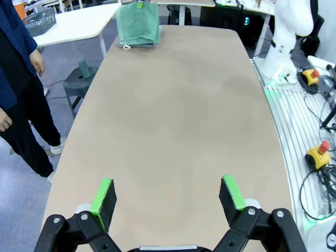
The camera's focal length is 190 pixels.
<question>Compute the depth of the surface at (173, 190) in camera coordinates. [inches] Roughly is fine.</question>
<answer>It's about 16 in away.</answer>
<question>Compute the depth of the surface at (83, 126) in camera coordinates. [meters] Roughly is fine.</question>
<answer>Estimated at 0.52 m.</answer>
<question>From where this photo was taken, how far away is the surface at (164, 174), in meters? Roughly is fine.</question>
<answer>0.43 m from the camera.</answer>
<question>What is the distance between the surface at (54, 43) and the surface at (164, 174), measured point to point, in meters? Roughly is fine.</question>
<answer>1.00 m</answer>
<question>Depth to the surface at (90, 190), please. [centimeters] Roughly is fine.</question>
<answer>The surface at (90, 190) sits about 41 cm away.</answer>
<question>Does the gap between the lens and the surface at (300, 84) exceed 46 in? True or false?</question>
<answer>False</answer>
